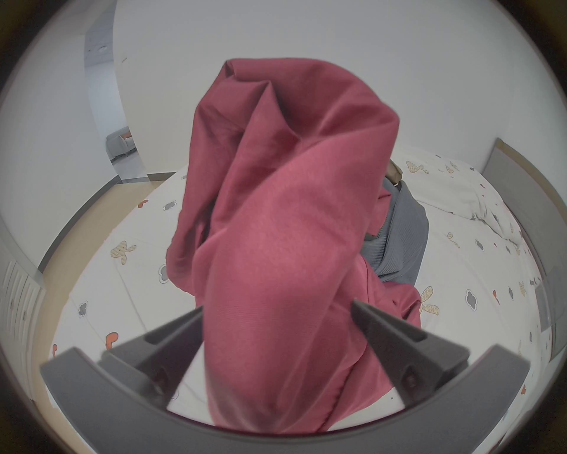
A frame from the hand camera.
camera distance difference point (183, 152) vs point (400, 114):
17.1 inches.
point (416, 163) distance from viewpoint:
16.3 inches.
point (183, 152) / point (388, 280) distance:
56.6 inches.
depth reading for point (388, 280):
6.1 inches.
